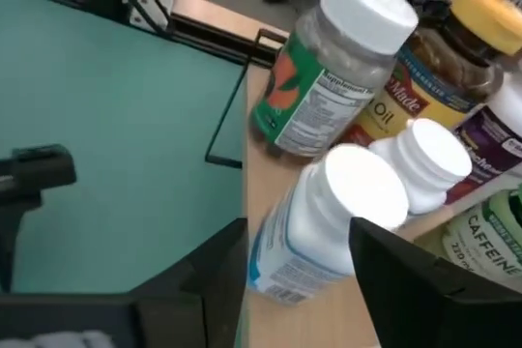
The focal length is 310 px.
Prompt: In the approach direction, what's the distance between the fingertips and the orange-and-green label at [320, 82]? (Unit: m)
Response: 0.079m forward.

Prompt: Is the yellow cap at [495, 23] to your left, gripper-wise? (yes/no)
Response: No

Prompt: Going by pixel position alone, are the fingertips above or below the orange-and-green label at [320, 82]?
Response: In the image, the fingertips are below the orange-and-green label at [320, 82].

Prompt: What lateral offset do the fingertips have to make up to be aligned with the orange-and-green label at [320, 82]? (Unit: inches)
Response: That's 0.7in right.

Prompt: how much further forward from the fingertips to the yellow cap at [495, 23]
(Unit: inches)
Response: About 3.5in, forward only.

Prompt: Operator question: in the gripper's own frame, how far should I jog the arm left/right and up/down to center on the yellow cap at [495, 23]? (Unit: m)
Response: Move 0.111m right and 0.073m up.

